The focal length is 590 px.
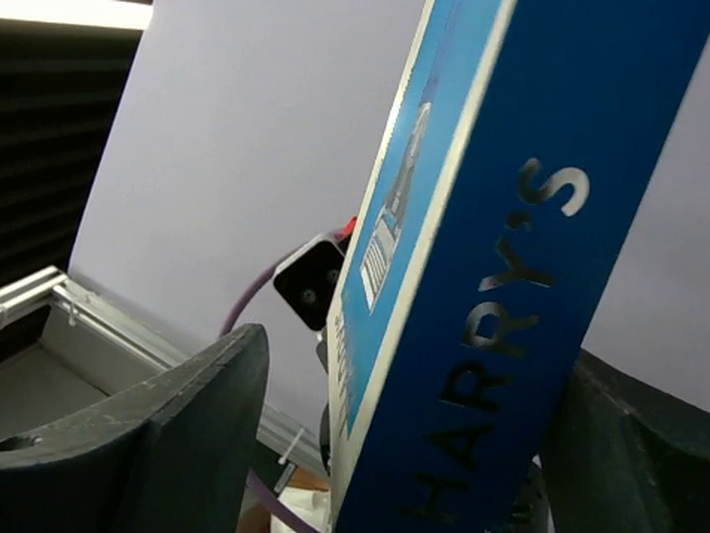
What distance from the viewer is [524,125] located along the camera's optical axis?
90 millimetres

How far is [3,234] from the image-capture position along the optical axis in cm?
318.4

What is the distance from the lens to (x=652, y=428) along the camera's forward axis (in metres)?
0.08

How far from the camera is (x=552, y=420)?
0.12 meters

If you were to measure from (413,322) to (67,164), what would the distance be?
3564mm

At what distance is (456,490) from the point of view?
0.12 m

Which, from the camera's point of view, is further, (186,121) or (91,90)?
(91,90)

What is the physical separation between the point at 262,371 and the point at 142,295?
2.208ft

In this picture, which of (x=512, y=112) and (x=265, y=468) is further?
(x=265, y=468)

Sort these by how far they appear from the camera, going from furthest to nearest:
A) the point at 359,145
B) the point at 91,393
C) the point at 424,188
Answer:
1. the point at 91,393
2. the point at 359,145
3. the point at 424,188

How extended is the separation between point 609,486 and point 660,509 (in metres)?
0.02

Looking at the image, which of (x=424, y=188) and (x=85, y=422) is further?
(x=424, y=188)

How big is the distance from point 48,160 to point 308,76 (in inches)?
114.07

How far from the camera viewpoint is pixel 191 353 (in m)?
0.79

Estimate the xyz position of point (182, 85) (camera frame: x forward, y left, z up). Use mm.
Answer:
(657, 190, 201)

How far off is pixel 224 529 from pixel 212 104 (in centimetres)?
59.7

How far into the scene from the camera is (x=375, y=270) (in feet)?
0.47

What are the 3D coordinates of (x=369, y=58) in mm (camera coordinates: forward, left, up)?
(580, -15, 207)

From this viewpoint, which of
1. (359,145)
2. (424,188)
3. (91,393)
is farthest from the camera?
(91,393)

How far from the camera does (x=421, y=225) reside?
10.5 centimetres

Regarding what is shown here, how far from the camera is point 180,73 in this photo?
0.65 metres

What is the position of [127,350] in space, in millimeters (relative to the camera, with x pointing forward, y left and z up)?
(782, 294, -109)

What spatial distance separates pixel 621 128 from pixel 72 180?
3.64 m
